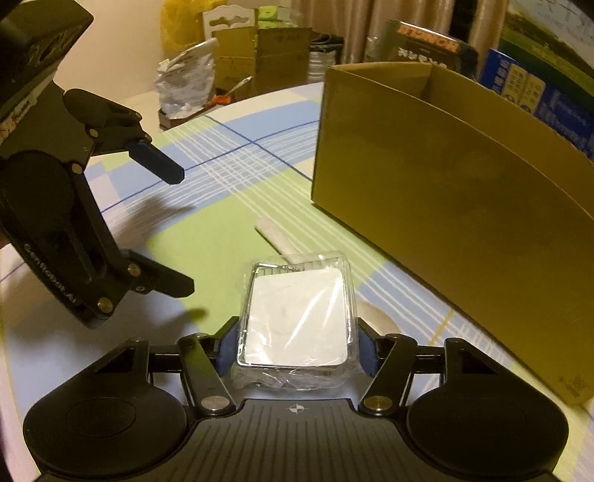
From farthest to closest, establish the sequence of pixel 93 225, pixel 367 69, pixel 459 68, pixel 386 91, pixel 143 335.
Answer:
pixel 459 68 > pixel 367 69 > pixel 143 335 > pixel 386 91 > pixel 93 225

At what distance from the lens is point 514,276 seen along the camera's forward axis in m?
0.136

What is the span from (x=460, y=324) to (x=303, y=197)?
0.179 meters

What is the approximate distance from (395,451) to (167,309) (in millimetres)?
171

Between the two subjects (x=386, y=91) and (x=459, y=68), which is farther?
(x=459, y=68)

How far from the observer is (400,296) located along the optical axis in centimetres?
19.8

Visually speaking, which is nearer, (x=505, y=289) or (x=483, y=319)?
(x=505, y=289)

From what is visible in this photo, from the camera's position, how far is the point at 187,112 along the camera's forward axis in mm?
835

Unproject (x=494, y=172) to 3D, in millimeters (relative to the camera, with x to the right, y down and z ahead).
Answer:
(107, -45, 116)

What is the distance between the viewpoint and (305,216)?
244 mm

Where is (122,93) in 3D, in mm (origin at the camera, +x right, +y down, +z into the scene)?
(-958, -899, 1112)

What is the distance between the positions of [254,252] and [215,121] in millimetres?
252

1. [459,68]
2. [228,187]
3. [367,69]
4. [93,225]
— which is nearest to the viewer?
[93,225]

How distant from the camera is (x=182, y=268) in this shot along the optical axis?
197 millimetres

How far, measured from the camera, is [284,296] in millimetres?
139

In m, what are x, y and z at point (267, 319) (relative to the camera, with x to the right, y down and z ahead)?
(-0.014, 0.031, 0.134)

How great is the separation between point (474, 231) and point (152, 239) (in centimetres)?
24.0

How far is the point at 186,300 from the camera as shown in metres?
0.180

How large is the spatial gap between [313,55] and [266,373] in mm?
1419

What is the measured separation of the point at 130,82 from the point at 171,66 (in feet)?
2.000

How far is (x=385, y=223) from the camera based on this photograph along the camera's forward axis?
0.201m

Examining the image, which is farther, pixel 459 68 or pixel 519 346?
pixel 459 68

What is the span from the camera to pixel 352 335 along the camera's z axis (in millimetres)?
122
